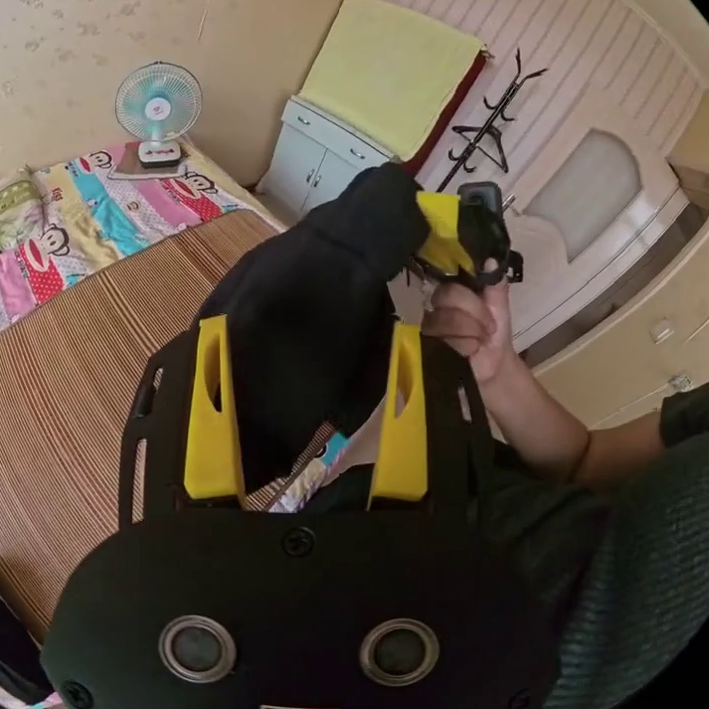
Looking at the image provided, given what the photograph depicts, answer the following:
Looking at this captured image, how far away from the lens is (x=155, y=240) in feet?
2.107

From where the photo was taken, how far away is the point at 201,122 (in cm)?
83.7

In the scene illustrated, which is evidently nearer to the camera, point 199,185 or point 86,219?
point 86,219

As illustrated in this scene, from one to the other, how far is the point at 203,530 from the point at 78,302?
0.780 metres

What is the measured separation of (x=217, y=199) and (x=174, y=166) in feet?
0.880

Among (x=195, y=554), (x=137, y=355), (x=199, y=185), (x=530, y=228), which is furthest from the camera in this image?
(x=530, y=228)

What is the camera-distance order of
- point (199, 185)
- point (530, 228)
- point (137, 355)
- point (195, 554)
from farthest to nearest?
point (530, 228) → point (199, 185) → point (137, 355) → point (195, 554)

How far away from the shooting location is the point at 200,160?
2.761 feet

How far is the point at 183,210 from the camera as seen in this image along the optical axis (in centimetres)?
72.8

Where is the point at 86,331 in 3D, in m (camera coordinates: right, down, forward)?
(-0.623, -0.036, 0.455)

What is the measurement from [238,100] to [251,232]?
30.09 inches

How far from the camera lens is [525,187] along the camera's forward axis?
3.880 feet

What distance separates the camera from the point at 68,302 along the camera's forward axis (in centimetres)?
44.2

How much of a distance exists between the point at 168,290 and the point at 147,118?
2.253 feet

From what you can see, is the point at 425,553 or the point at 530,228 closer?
the point at 425,553

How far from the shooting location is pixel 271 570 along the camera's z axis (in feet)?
0.146

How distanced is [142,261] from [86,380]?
1.206 feet

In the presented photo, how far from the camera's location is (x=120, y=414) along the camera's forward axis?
1.475ft

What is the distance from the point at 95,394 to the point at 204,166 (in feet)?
3.110

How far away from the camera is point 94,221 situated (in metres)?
0.545

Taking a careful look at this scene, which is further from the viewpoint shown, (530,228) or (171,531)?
(530,228)

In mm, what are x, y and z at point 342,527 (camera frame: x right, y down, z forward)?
(-1, 36, 53)

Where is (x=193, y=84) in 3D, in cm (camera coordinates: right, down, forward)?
(-50.7, -89.9, 53.7)
